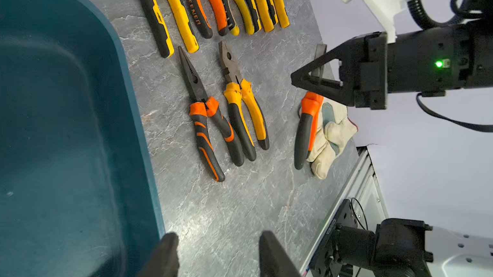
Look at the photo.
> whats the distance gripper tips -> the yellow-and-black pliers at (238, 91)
23.0 cm
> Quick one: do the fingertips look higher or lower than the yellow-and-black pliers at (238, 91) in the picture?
lower
